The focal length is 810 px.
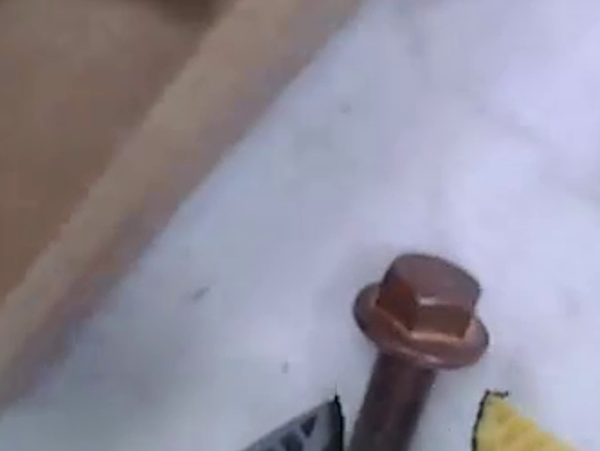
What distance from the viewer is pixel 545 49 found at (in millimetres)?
131

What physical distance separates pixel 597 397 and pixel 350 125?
7.4 centimetres

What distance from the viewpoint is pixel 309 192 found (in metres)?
0.147

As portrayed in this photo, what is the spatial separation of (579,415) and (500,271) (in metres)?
0.037

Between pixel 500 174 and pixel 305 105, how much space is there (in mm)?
36

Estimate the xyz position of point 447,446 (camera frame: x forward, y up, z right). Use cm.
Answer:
(16.5, -4.6, 3.1)

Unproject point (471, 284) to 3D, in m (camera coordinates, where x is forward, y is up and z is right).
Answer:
(0.143, -0.010, 0.031)

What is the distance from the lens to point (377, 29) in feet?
0.440

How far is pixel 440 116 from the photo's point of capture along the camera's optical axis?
0.138 meters

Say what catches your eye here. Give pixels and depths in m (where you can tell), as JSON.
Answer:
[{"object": "copper bolt", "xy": [411, 343], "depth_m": 0.135}, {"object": "cardboard box", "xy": [179, 161]}]

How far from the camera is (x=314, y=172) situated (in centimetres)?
14.5

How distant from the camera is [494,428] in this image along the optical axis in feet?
0.391

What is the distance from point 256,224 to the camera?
0.495ft

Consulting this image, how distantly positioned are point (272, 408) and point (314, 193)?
0.157 ft

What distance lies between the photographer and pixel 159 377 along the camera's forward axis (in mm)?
167
